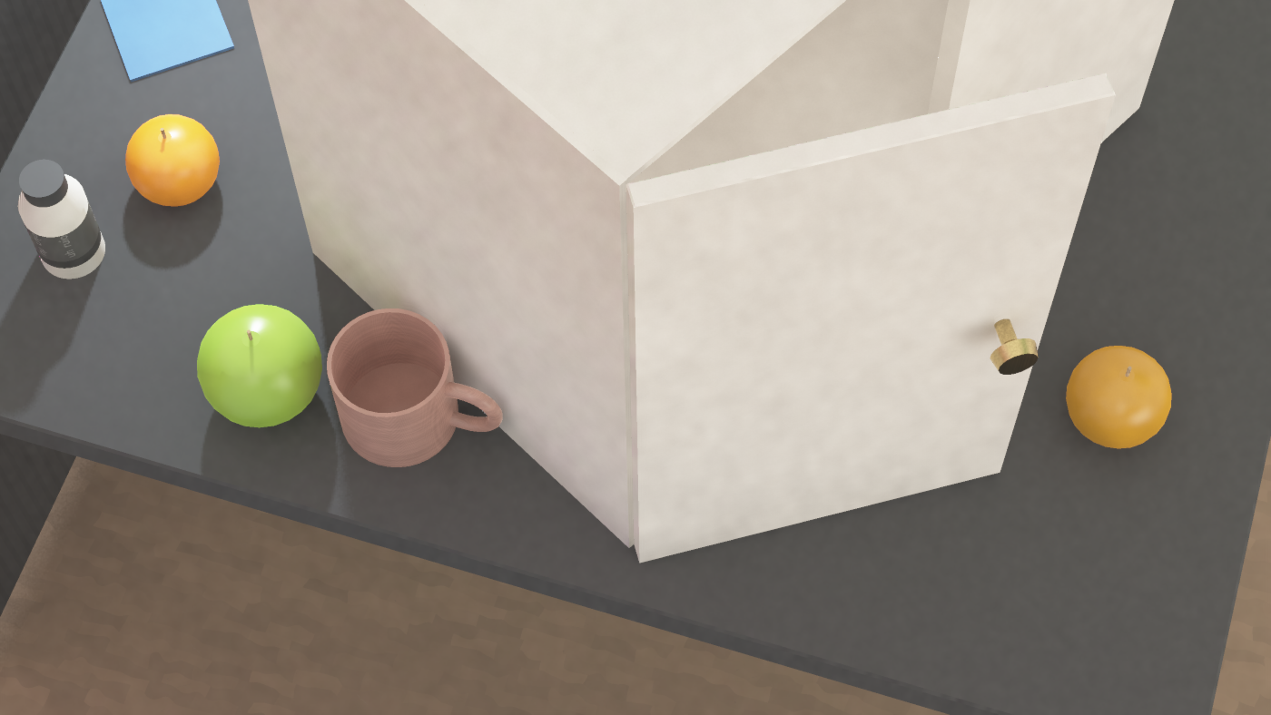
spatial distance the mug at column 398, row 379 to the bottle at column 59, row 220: 0.25 m
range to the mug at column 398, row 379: 1.60 m
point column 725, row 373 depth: 1.33 m
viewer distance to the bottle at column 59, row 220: 1.59 m
